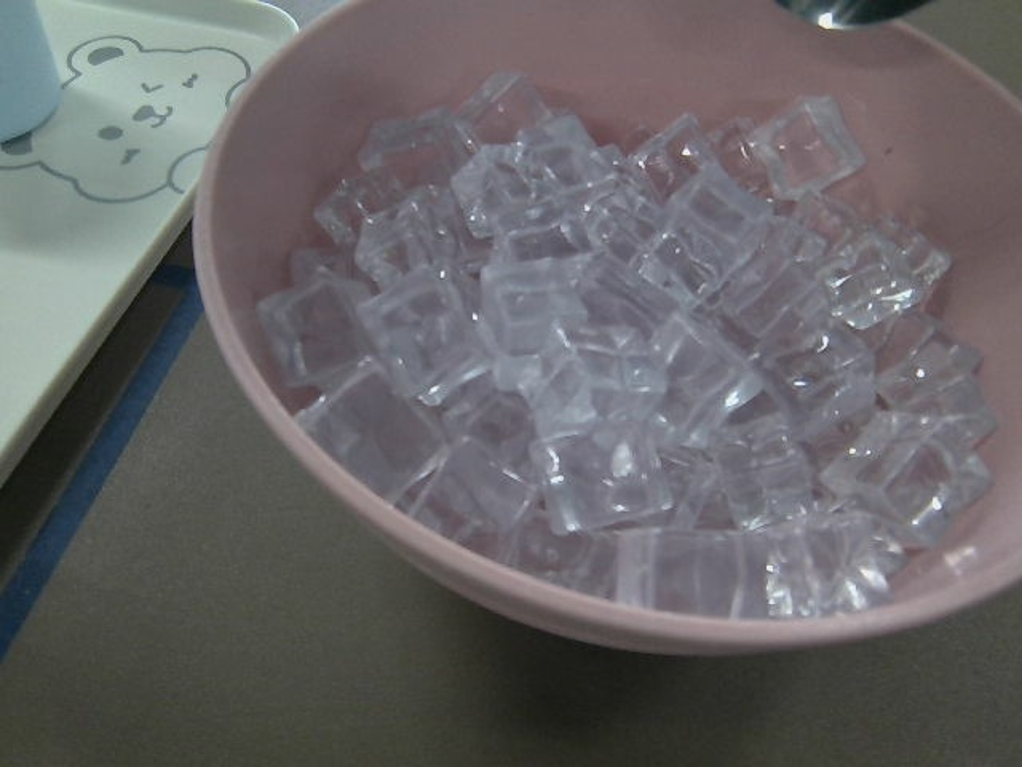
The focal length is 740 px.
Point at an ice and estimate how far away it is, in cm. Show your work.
Location: (385, 438)
Edges: (334, 389), (422, 477)
Size in pixels = √((422 - 334)² + (477 - 389)²) = 124 px
True size ≈ 2.5 cm
Depth = focal length · true size / size in pixels = 740 · 2.5 / 124 = 14.9 cm
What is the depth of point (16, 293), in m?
0.254
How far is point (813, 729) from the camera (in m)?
0.193
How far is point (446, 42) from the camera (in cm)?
21.6
